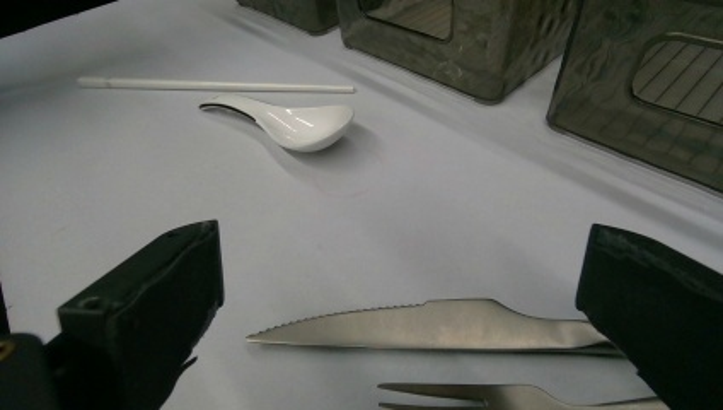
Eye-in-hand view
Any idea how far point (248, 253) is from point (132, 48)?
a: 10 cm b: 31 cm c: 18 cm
b: 31 cm

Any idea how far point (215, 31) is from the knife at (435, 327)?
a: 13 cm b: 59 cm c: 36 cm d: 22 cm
c: 36 cm

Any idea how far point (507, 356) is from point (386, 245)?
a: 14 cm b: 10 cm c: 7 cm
c: 7 cm

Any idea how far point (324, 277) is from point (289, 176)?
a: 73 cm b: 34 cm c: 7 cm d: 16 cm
c: 7 cm

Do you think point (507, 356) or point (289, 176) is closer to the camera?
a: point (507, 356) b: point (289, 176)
a: point (507, 356)

